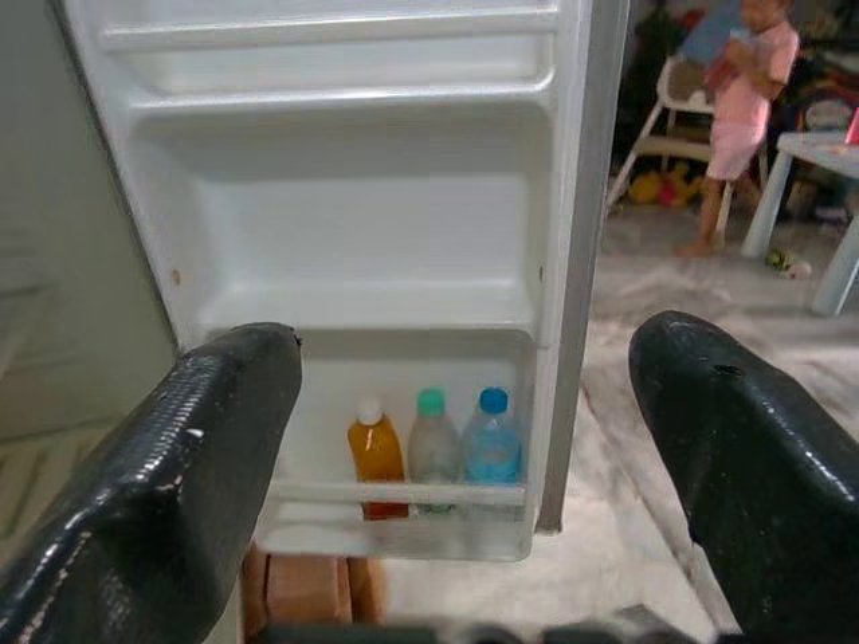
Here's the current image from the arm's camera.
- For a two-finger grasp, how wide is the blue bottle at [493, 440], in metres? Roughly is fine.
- 0.06 metres.
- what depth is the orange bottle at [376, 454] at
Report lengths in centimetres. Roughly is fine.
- 62 centimetres.
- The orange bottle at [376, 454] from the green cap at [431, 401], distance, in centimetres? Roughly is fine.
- 9 centimetres.
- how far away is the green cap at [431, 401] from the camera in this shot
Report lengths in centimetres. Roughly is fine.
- 59 centimetres.
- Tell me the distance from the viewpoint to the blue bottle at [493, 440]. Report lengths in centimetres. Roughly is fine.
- 59 centimetres.
